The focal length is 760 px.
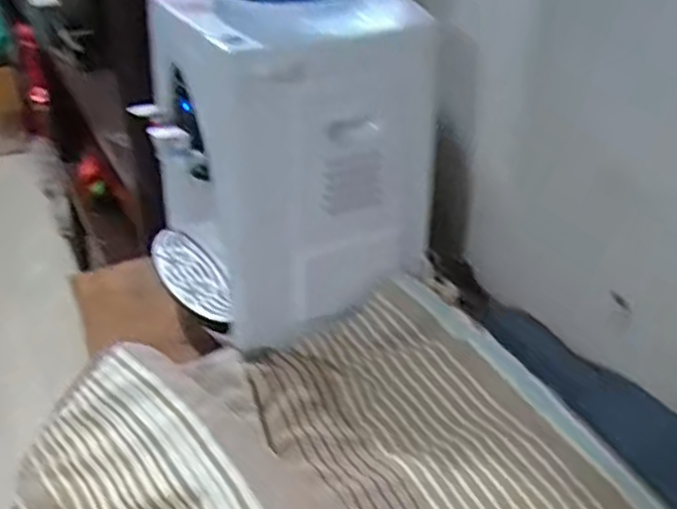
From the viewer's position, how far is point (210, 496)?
683 millimetres

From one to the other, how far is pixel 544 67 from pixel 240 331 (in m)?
0.531

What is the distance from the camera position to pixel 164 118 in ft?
3.303

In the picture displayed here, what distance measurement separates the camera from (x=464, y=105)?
3.591 ft

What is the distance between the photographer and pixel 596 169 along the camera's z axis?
1.027 m

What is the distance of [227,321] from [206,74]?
340 millimetres

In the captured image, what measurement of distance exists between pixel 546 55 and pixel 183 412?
64.9cm

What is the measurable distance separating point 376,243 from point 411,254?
6.8 centimetres

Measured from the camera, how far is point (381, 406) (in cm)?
90.5

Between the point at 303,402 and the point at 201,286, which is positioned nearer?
the point at 303,402

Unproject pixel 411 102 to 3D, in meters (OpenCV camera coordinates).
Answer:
(0.089, -0.185, 0.936)

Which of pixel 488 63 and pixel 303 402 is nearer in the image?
pixel 303 402

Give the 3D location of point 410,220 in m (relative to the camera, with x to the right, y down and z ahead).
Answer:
(0.095, -0.046, 1.019)

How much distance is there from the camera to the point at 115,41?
112.5 centimetres

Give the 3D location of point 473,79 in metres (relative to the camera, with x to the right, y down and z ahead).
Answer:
(0.190, -0.247, 1.078)

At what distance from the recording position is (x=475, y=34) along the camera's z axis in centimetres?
105.1

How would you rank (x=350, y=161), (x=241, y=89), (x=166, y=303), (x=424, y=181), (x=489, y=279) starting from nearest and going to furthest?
1. (x=241, y=89)
2. (x=350, y=161)
3. (x=424, y=181)
4. (x=489, y=279)
5. (x=166, y=303)

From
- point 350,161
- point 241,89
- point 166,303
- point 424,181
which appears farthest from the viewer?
point 166,303

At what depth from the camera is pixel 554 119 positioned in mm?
1035

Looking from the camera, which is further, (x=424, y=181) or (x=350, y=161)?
(x=424, y=181)

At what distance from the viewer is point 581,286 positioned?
1.059m

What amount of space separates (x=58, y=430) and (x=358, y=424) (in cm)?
33.2

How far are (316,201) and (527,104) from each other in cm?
34.3
